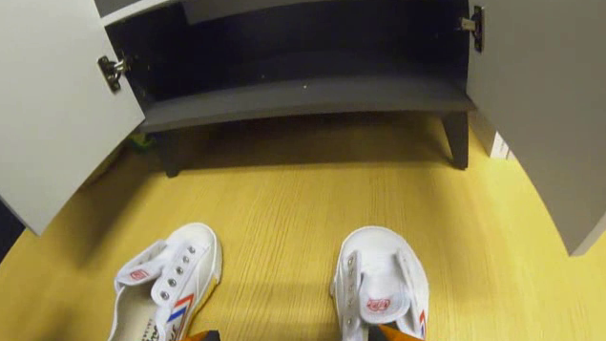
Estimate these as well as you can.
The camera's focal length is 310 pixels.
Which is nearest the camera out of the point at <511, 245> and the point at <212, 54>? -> The point at <511, 245>.
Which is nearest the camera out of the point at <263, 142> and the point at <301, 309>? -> The point at <301, 309>.
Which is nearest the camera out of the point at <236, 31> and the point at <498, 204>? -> The point at <498, 204>.
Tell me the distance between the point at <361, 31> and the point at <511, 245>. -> Approximately 19.8 inches.
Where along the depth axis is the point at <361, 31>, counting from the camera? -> Approximately 21.6 inches.
